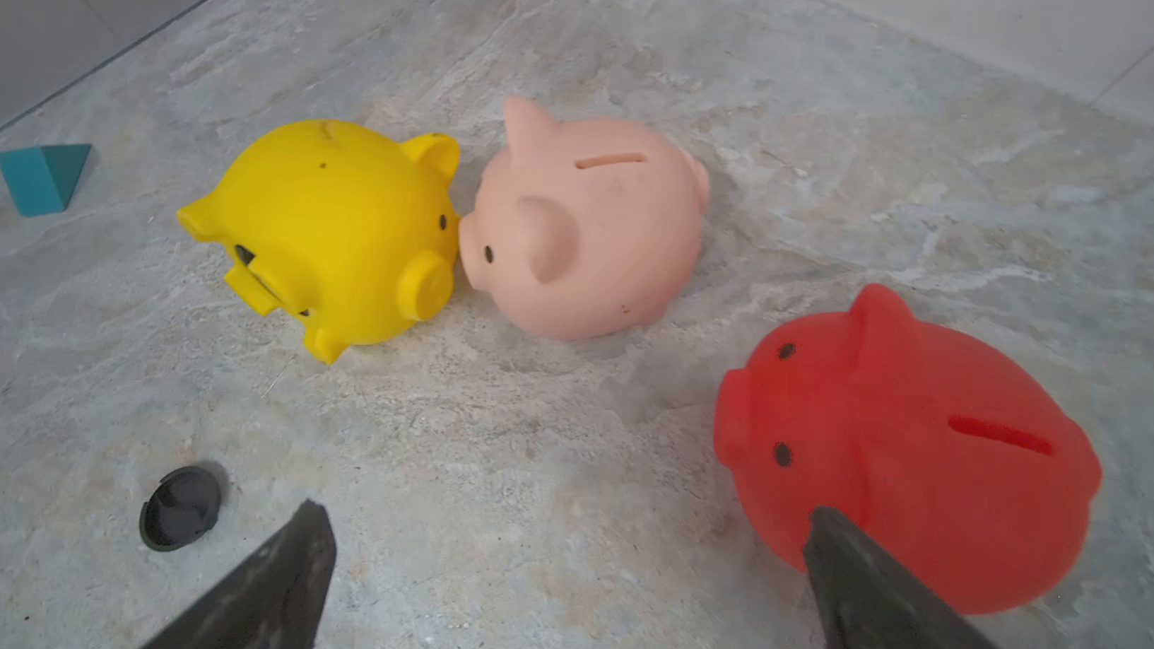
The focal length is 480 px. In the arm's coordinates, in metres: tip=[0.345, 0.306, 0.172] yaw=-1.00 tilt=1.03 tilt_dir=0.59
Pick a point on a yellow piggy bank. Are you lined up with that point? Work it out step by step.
Yellow piggy bank: at (326, 211)
Spot straight below the gripper: (578, 558)
Gap right in the image ≈ -0.110 m
Gap up in the image ≈ 0.121 m
Image right, in the arm's axes = (cos(yaw), sin(yaw)) = (cos(-1.00), sin(-1.00)) = (0.540, -0.841)
Image up, in the arm's axes = (-sin(yaw), cos(yaw)) = (0.841, 0.540)
Move = gap right * image right + gap up * image up = -0.110 * (0.540, -0.841) + 0.121 * (0.841, 0.540) = (0.042, 0.158) m
Target = tip + move = (0.345, 0.306) + (0.042, 0.158) = (0.387, 0.464) m
Length of the move = sqrt(0.042^2 + 0.158^2) = 0.163 m
Lined up (within 0.02 m)? 0.163 >= 0.02, so no
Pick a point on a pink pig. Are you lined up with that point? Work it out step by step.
Pink pig: at (581, 229)
Spot straight below the gripper: (578, 558)
Gap right in the image ≈ 0.003 m
Gap up in the image ≈ 0.111 m
Image right, in the arm's axes = (cos(yaw), sin(yaw)) = (cos(-1.00), sin(-1.00)) = (0.540, -0.841)
Image up, in the arm's axes = (-sin(yaw), cos(yaw)) = (0.841, 0.540)
Move = gap right * image right + gap up * image up = 0.003 * (0.540, -0.841) + 0.111 * (0.841, 0.540) = (0.095, 0.057) m
Target = tip + move = (0.345, 0.306) + (0.095, 0.057) = (0.440, 0.363) m
Length of the move = sqrt(0.095^2 + 0.057^2) = 0.111 m
Lined up (within 0.02 m)? 0.111 >= 0.02, so no
